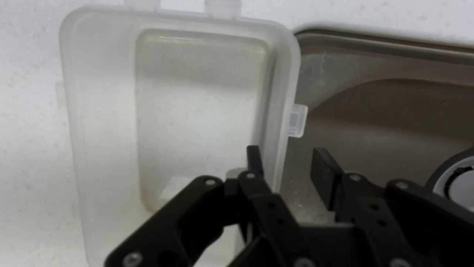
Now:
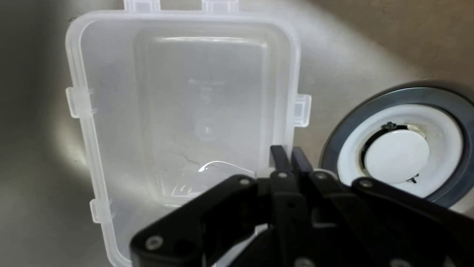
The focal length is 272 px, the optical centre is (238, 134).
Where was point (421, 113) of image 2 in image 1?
out of view
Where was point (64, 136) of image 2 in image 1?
hidden
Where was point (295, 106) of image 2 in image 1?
moved
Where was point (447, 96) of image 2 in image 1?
out of view
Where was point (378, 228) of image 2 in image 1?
on the gripper
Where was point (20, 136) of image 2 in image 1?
hidden
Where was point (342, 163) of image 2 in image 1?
hidden
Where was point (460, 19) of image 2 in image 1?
out of view
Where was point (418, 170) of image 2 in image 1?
out of view
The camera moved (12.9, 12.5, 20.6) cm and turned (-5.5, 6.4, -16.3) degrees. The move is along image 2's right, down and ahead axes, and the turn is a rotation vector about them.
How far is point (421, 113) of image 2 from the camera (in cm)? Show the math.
Same point in image 1: out of view, so can't triangulate
Estimated depth ≈ 30.8 cm
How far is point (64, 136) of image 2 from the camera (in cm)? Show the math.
Same point in image 1: hidden, so can't triangulate
Estimated depth ≈ 31.5 cm
